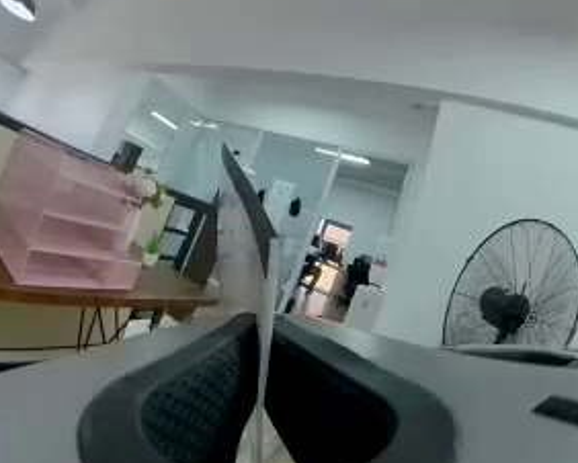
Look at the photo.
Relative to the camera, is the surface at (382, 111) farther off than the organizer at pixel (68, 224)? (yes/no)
yes
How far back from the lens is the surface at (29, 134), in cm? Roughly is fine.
58 cm
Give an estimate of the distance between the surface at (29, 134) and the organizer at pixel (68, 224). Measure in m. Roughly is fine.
0.27 m
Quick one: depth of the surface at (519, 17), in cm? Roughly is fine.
149 cm
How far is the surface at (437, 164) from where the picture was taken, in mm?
1703 mm
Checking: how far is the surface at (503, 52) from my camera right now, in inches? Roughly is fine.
60 in
